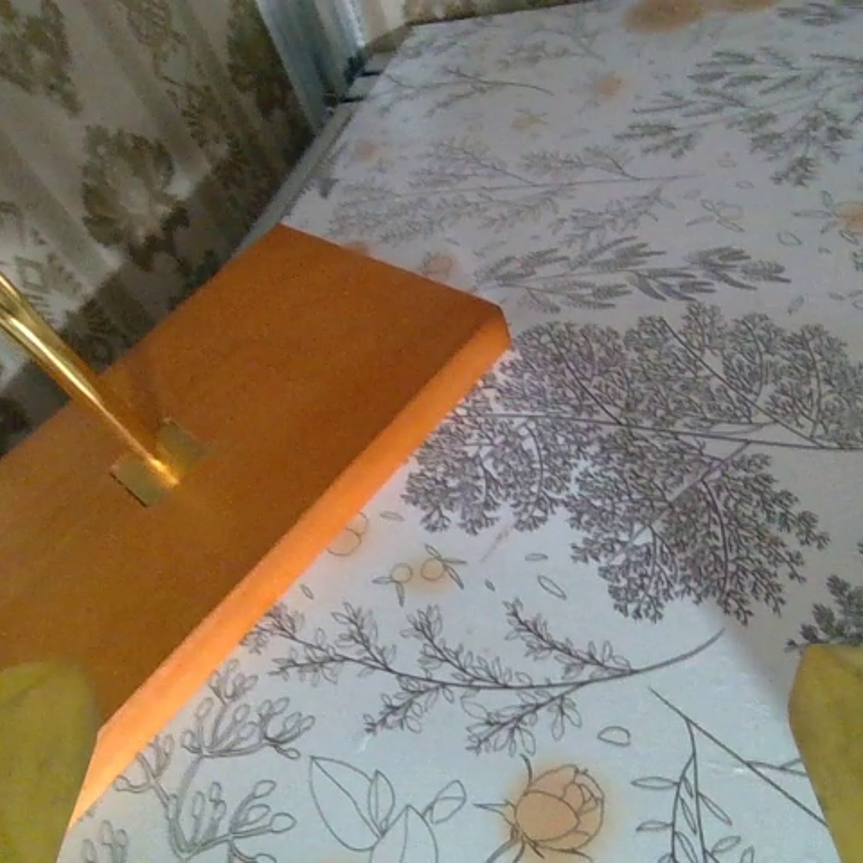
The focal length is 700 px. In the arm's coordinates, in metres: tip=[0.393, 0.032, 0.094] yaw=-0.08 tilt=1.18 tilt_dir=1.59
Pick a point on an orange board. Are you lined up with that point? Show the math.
Orange board: at (319, 358)
Where the gripper would land if lowered vertically: (526, 818)
Gap right in the picture ≈ -0.053 m
Gap up in the picture ≈ 0.136 m
Picture right, in the arm's axes = (cos(yaw), sin(yaw)) = (cos(-0.08), sin(-0.08)) = (0.997, -0.080)
Picture up, in the arm's axes = (-sin(yaw), cos(yaw)) = (0.080, 0.997)
Move = gap right × picture right + gap up × picture up = -0.053 × (0.997, -0.080) + 0.136 × (0.080, 0.997) = (-0.042, 0.140) m
New position = tip + move = (0.393, 0.032) + (-0.042, 0.140) = (0.351, 0.172) m
Distance to move = √((-0.042)² + 0.140²) = 0.146 m
Lined up (within 0.02 m)? 0.146 ≥ 0.02, so no
